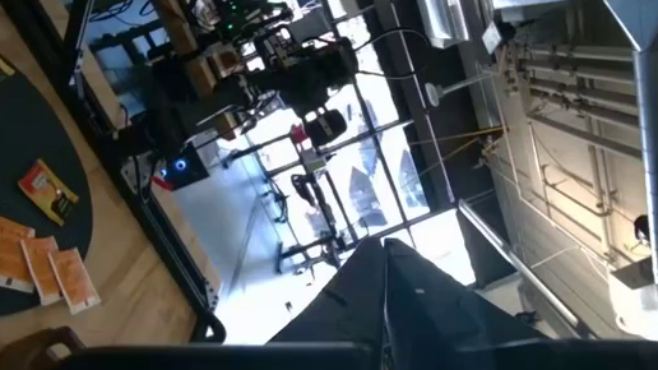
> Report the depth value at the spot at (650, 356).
0.1ft
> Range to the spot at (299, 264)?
16.3ft
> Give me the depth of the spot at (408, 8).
15.3ft
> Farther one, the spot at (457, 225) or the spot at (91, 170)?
the spot at (457, 225)
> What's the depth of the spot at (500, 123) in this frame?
14.9ft
